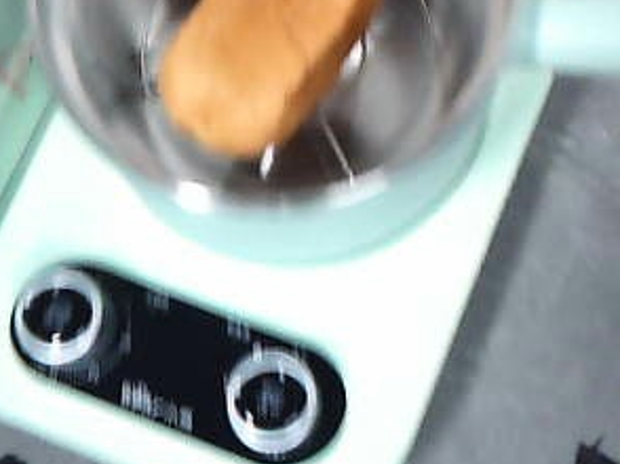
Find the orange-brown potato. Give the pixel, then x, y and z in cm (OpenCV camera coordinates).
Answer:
(266, 30), at (-1.4, -6.3, 29.9)

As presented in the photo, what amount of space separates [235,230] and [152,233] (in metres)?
0.060

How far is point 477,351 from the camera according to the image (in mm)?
407

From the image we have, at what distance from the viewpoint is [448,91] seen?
0.308 m

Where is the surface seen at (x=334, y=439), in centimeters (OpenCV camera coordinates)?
(0.9, 7.6, 34.6)

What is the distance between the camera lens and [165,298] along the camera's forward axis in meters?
0.361

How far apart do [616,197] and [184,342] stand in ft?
0.663

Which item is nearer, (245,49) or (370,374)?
(245,49)

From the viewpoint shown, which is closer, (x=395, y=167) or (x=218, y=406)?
(x=395, y=167)

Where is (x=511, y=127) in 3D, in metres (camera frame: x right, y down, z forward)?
(0.079, -0.041, 0.375)

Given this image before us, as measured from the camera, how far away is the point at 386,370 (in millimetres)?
352

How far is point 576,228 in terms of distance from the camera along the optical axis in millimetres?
419

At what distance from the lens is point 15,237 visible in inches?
14.72

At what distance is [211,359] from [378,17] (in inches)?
5.42

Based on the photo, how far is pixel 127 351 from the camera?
1.171 ft

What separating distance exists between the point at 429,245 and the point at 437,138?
0.282 feet

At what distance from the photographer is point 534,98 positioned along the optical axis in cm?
37.8

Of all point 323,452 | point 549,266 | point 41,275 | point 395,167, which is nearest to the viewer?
point 395,167
